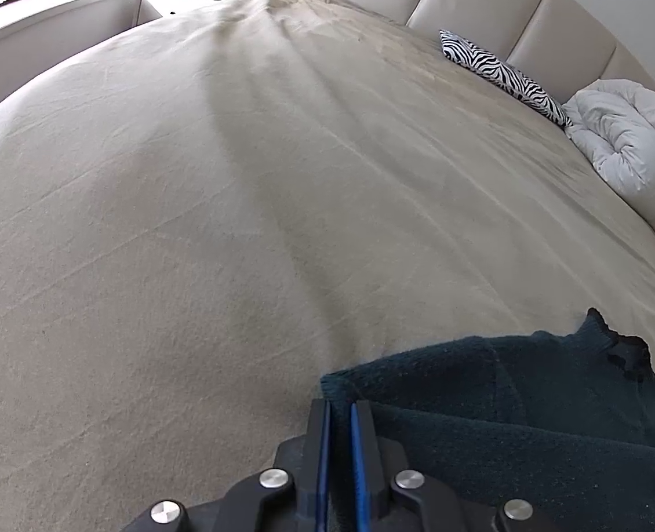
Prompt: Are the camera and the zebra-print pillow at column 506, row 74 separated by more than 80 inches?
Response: No

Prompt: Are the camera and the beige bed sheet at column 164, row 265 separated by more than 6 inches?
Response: No

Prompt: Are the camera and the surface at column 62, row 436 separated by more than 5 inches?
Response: No

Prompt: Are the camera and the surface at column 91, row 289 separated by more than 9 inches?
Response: No

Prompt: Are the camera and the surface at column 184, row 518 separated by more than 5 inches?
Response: No

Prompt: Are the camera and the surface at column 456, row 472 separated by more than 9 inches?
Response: No

